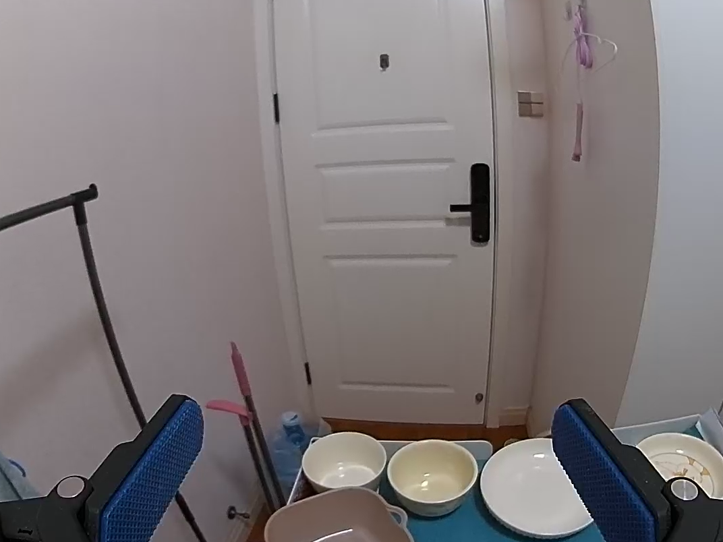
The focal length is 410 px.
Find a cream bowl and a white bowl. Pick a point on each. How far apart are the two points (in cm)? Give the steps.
Cream bowl: at (431, 475), depth ≈ 60.8 cm
White bowl: at (344, 462), depth ≈ 63.4 cm
Gap in the image plane ≈ 14.0 cm
Depth gap = 63.4 - 60.8 = 2.6 cm
Straight-line distance = √(gap in the image plane² + depth gap²) = √(14.0² + 2.6²) = 14.2 cm
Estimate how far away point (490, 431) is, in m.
1.665
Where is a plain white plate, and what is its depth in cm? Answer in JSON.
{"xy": [535, 495], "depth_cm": 56.0}
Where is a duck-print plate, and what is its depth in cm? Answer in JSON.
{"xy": [686, 462], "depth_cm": 52.6}
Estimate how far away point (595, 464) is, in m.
0.083
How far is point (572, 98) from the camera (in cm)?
92.5
